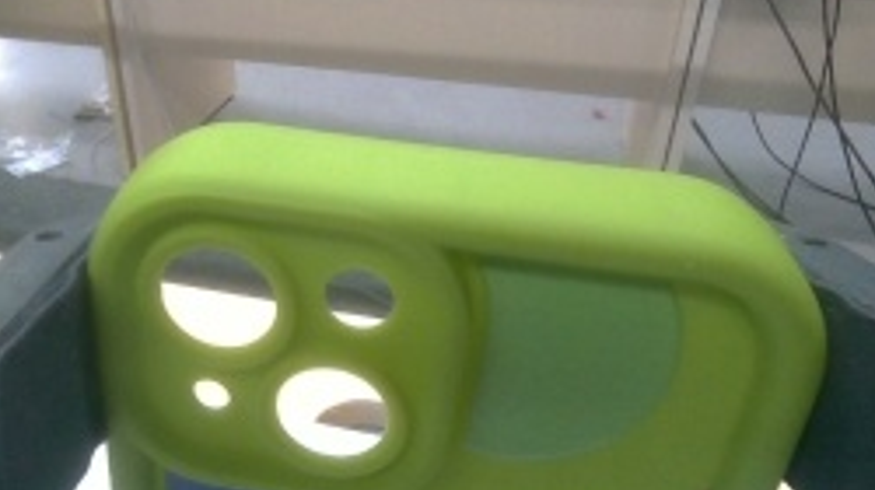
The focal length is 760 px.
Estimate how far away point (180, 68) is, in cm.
187.7
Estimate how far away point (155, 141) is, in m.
1.865
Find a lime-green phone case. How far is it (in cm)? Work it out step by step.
Position in the image: (498, 453)
Edges: (99, 372), (820, 372)
Apparent size = 820 - 99 = 721 px
Physical size ≈ 7.8 cm
Distance from the camera = focal length × physical size / apparent size = 760 × 7.8 / 721 = 8.2 cm
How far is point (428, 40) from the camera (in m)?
1.522
